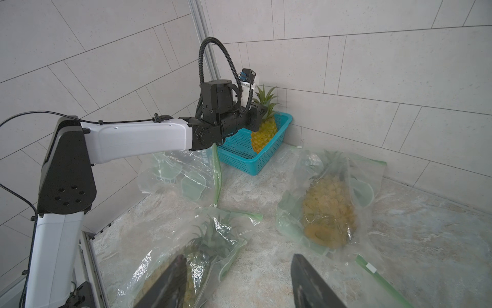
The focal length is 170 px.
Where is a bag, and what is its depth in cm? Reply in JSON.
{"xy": [323, 209], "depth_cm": 35.2}
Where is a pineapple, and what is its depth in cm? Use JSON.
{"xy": [262, 137], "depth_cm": 59.1}
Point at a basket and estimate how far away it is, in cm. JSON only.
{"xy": [241, 159], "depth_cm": 54.5}
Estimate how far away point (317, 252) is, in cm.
39.4
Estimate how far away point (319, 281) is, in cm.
7.2
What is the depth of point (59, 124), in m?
0.253
